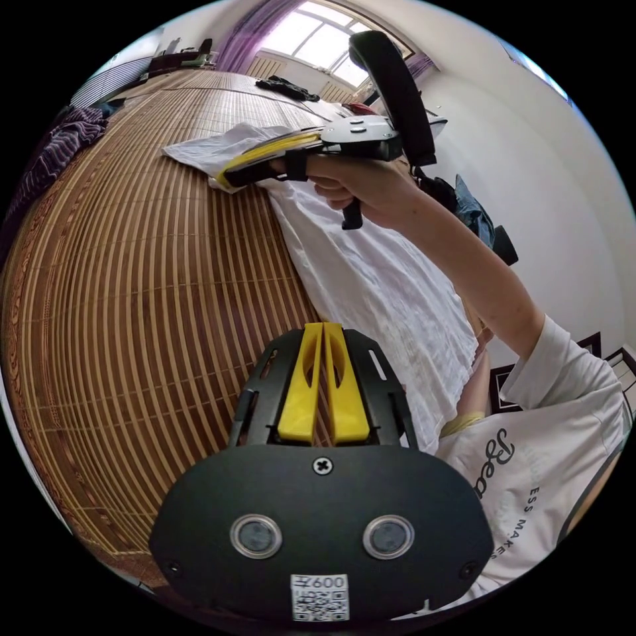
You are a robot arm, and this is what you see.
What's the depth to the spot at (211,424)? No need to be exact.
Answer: 16 cm.
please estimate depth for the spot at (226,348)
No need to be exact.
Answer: 20 cm.
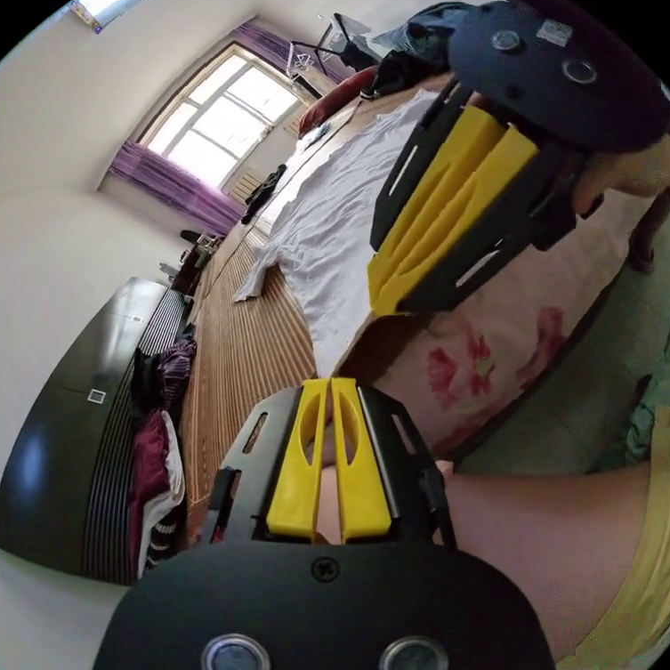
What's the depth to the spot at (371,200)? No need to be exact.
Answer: 46 cm.
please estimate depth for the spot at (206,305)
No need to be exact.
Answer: 122 cm.
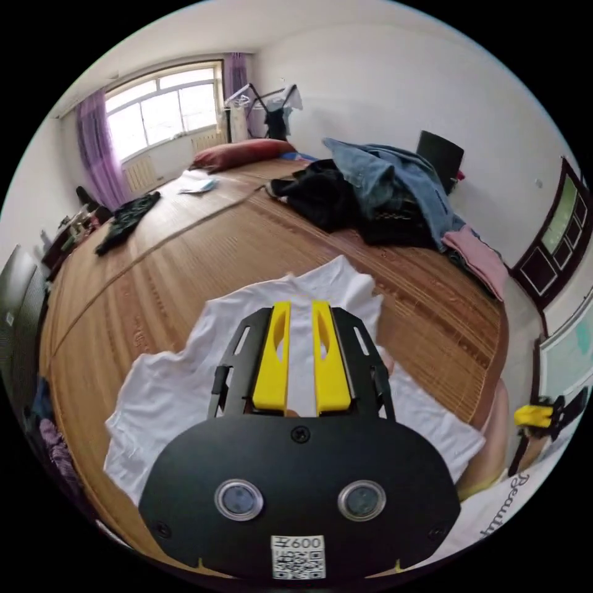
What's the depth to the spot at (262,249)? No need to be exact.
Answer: 56 cm.
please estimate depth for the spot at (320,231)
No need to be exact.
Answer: 61 cm.
